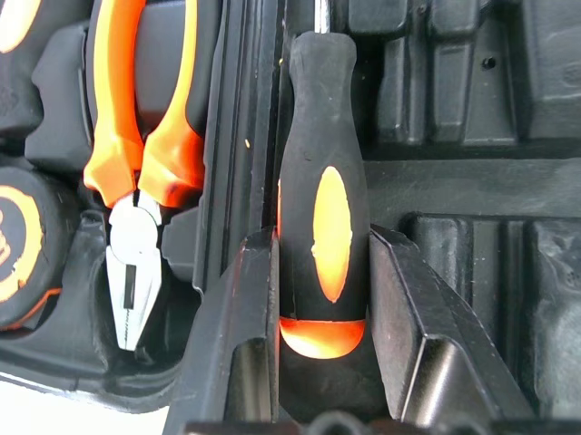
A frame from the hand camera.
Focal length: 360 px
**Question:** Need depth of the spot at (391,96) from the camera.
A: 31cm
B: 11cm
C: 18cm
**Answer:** B: 11cm

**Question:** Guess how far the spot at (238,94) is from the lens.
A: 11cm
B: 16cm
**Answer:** A: 11cm

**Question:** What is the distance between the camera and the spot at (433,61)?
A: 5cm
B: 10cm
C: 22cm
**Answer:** B: 10cm

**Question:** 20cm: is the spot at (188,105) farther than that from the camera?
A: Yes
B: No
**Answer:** B: No

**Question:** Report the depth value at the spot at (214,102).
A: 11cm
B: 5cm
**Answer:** A: 11cm

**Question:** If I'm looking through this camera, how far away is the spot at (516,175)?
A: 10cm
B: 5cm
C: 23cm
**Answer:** A: 10cm

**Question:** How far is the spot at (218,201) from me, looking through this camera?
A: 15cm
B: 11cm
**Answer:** B: 11cm

